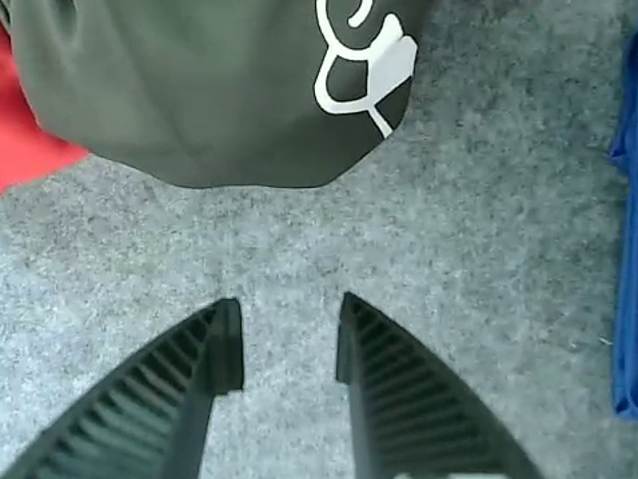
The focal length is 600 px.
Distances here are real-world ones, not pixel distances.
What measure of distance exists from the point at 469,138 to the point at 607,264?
6.9 centimetres

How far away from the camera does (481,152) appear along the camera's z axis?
22.5 cm

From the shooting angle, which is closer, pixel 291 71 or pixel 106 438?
pixel 106 438

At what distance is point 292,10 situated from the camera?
0.171m

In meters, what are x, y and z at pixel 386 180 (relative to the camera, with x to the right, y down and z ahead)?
(0.025, -0.022, 0.228)

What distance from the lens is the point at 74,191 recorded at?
0.757ft

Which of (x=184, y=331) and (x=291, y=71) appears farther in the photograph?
(x=291, y=71)

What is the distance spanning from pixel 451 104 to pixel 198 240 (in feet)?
0.356

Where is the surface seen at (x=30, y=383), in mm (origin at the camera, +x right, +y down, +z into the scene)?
(-118, 59, 242)

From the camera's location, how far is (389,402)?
101 millimetres

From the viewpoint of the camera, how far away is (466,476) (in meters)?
0.084

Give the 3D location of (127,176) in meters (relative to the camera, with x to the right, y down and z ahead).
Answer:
(-0.075, -0.024, 0.230)

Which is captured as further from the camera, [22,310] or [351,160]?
[22,310]

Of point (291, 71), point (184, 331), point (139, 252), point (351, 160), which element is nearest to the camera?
point (184, 331)

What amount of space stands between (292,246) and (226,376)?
111mm

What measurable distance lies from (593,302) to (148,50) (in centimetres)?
18.0

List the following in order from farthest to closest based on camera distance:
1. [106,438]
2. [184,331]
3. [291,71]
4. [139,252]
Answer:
[139,252] > [291,71] > [184,331] > [106,438]

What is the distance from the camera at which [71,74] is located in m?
0.170

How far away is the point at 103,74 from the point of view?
16.7 centimetres

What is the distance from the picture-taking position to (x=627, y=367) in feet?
0.728

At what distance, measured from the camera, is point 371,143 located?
0.208 metres

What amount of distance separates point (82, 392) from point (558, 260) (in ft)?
0.632

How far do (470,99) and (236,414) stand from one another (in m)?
0.151
